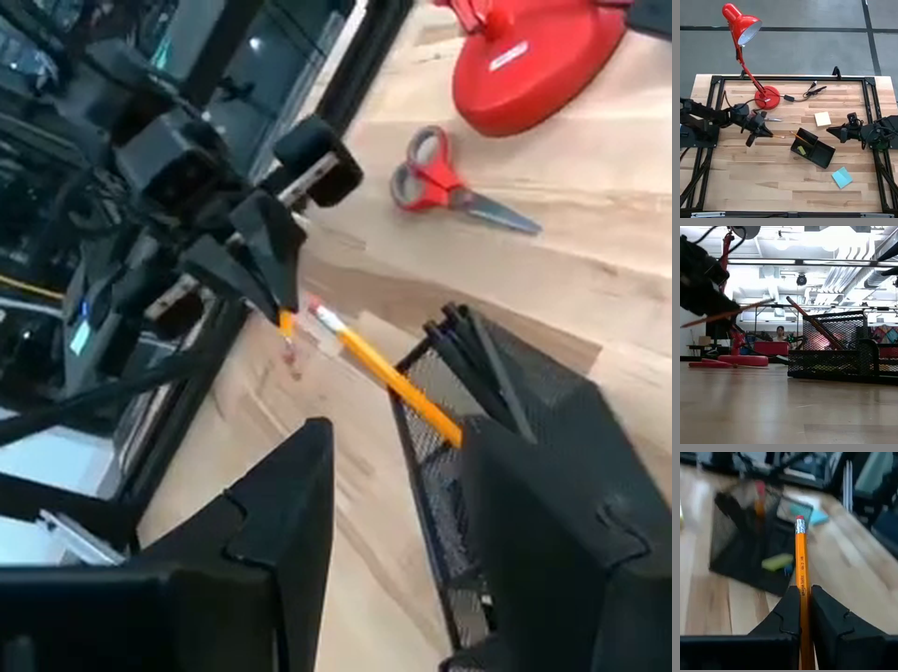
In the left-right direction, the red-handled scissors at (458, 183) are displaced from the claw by 2.9 inches to the right.
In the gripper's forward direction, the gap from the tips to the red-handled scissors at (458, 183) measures 15.1 inches.
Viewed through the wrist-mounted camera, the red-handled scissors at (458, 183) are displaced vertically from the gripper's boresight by 0.1 inches up.
